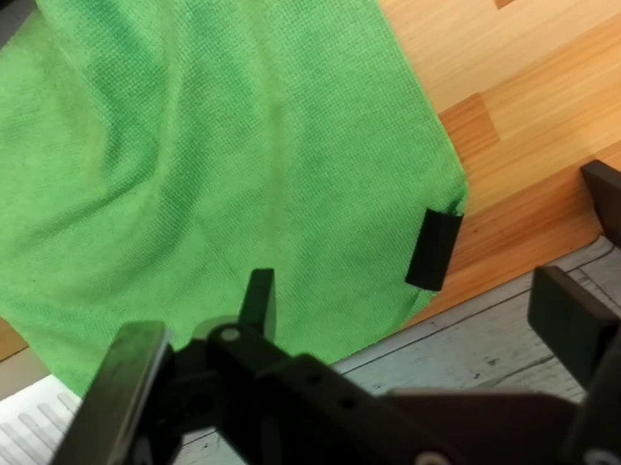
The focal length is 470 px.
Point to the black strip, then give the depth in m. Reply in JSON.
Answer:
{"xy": [434, 250], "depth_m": 0.273}

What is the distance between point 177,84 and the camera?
266 mm

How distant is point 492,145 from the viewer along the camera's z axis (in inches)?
9.99

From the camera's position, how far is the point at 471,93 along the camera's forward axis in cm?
24.5

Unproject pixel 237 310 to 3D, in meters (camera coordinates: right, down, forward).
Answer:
(-0.049, 0.053, 0.321)

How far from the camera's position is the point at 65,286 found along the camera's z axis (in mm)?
312

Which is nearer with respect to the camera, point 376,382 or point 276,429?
point 276,429

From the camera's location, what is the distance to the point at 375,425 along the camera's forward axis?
0.08m

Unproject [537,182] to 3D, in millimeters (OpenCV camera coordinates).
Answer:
(125, -28, 259)

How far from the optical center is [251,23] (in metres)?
0.25

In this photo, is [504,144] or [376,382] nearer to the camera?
[504,144]

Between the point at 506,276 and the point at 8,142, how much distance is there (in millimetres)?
305

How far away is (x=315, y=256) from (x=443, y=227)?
0.263 ft

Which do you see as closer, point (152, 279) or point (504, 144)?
point (504, 144)

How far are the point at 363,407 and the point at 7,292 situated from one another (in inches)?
12.17

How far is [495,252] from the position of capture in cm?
27.7

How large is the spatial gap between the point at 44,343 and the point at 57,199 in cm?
9.9

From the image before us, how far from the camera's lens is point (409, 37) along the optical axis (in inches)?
9.39
